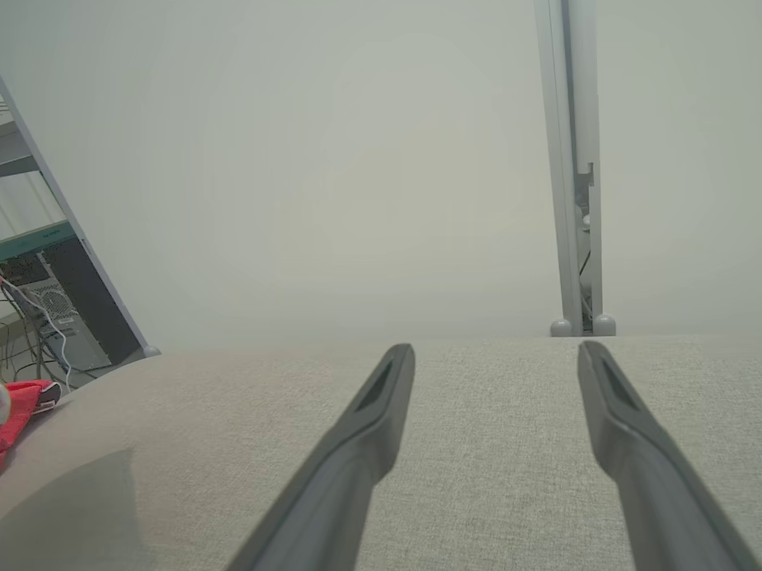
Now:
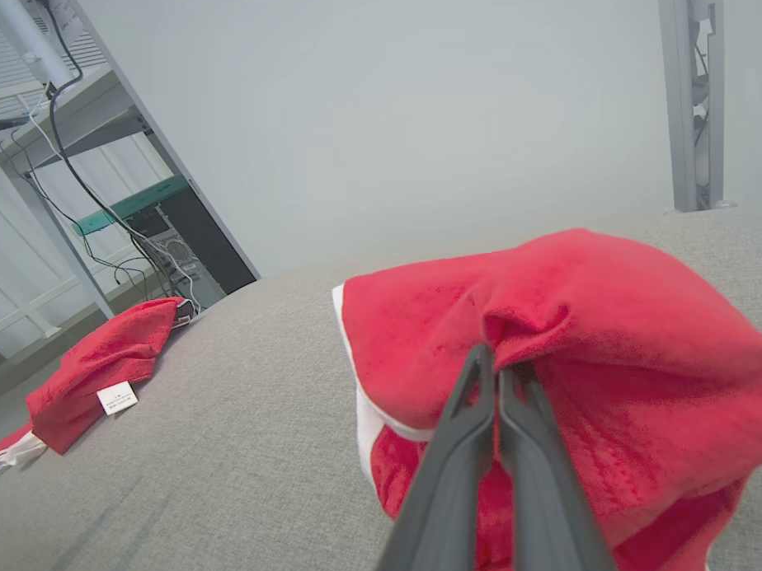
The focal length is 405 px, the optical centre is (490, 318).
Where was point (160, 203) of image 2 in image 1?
[43, 250]
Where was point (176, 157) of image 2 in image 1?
[70, 214]
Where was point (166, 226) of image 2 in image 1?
[46, 275]
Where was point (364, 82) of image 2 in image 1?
[285, 175]
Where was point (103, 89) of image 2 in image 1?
[0, 133]
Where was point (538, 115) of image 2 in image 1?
[447, 226]
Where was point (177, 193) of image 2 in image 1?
[64, 241]
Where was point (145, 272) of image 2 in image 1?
[8, 318]
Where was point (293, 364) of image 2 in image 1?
[161, 477]
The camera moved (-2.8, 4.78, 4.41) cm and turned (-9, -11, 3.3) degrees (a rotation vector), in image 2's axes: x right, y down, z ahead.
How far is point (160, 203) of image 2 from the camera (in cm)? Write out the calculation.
In image 1: (43, 250)
Lens distortion: too large to triangulate
Depth by eye ≈ 137.8 cm
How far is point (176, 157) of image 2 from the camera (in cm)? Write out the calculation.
In image 1: (70, 214)
Lens distortion: too large to triangulate
Depth by eye ≈ 85.2 cm
